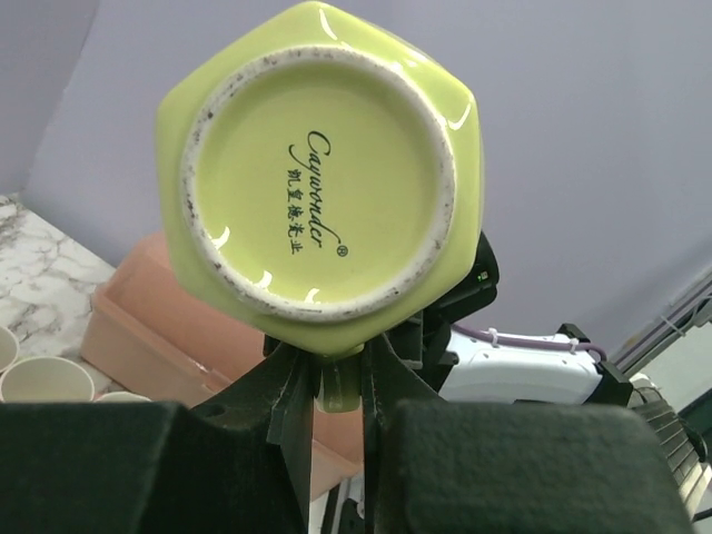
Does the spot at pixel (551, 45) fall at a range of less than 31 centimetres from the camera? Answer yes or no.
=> No.
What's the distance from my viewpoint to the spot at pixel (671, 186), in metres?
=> 0.668 metres.
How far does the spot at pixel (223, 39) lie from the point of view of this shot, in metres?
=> Maybe 0.670 metres.
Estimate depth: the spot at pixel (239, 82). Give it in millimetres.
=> The depth is 76 millimetres.
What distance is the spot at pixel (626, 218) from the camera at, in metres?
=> The spot at pixel (626, 218) sits about 0.693 metres away.
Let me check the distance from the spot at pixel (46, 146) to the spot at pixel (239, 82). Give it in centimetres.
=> They're about 87.9 centimetres apart.
